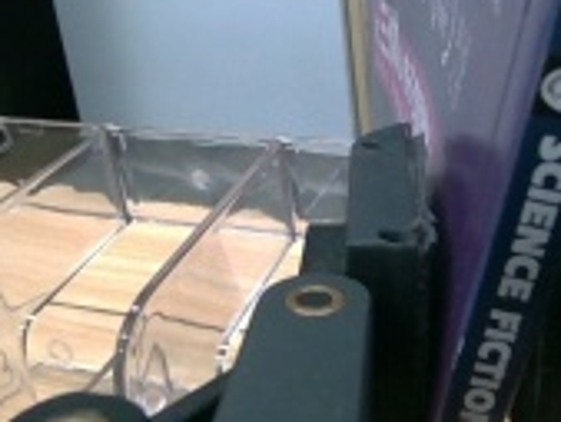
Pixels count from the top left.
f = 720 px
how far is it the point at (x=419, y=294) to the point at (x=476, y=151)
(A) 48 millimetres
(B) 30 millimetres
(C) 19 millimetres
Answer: C
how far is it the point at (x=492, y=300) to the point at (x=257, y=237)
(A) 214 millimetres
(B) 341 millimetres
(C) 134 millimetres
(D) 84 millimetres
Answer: A
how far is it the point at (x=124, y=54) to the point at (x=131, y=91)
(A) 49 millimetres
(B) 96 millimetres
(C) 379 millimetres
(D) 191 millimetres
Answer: B
